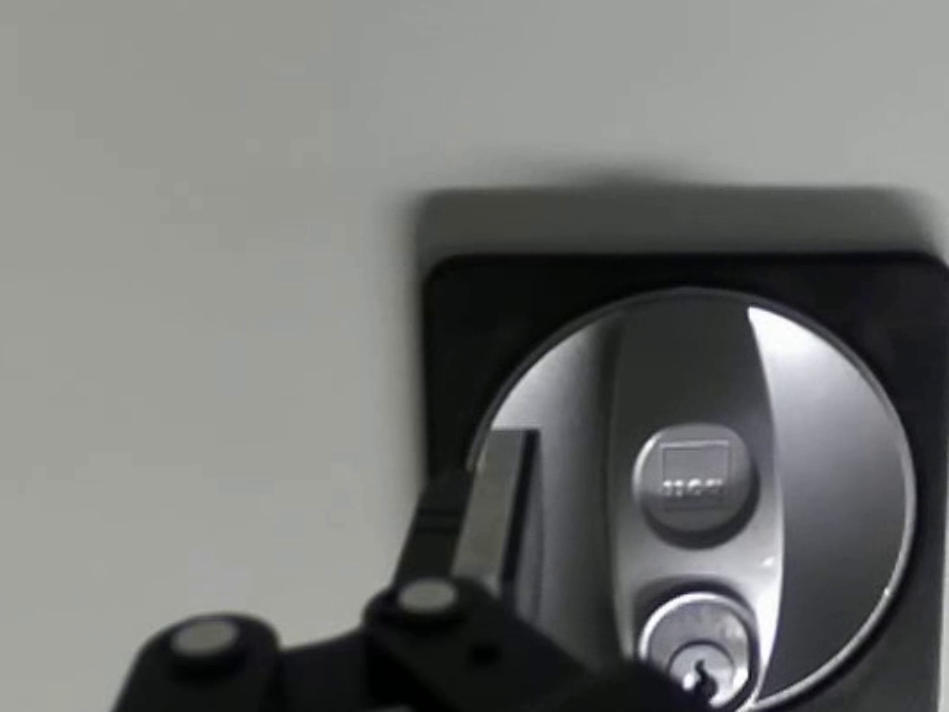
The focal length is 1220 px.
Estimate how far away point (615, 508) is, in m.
0.189
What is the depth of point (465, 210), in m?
0.194
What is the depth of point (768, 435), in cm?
18.9
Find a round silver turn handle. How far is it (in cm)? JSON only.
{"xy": [697, 486], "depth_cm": 18.9}
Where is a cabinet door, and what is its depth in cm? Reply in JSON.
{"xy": [41, 130], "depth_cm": 18.9}
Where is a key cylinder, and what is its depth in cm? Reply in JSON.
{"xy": [704, 639], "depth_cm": 19.1}
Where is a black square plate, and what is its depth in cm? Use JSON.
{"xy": [903, 308], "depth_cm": 19.6}
